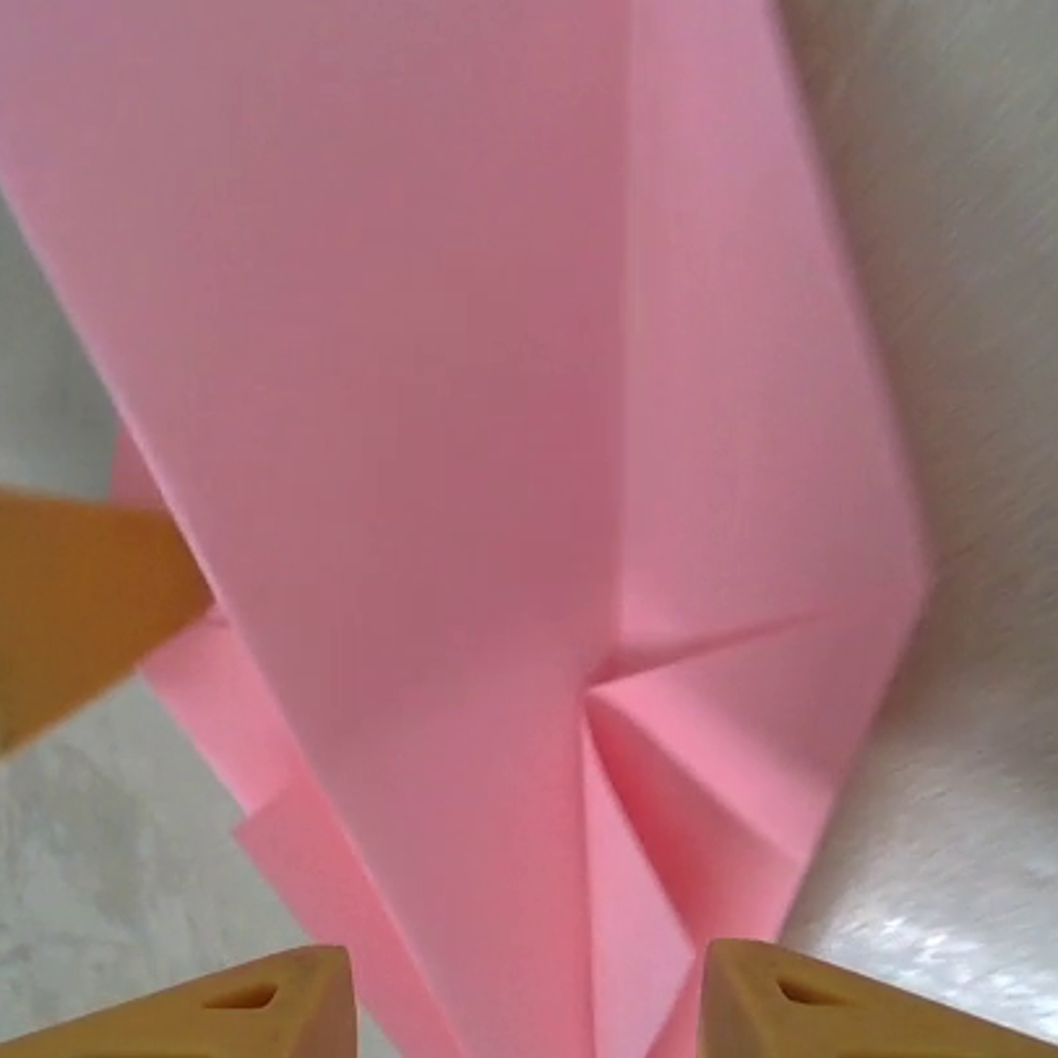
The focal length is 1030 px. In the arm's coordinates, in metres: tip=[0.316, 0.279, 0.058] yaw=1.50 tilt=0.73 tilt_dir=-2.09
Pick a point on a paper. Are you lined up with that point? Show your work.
Paper: pixel (462, 306)
Spot straight below the gripper: (762, 839)
Gap right in the image ≈ -0.031 m
Gap up in the image ≈ 0.065 m
Image right, in the arm's axes = (cos(yaw), sin(yaw)) = (cos(1.50), sin(1.50)) = (0.071, 0.997)
Image up, in the arm's axes = (-sin(yaw), cos(yaw)) = (-0.997, 0.071)
Move = gap right × image right + gap up × image up = -0.031 × (0.071, 0.997) + 0.065 × (-0.997, 0.071) = (-0.067, -0.026) m
New position = tip + move = (0.316, 0.279) + (-0.067, -0.026) = (0.249, 0.253) m
Length of the move = √((-0.067)² + (-0.026)²) = 0.072 m
Lined up (within 0.02 m)? 0.072 ≥ 0.02, so no
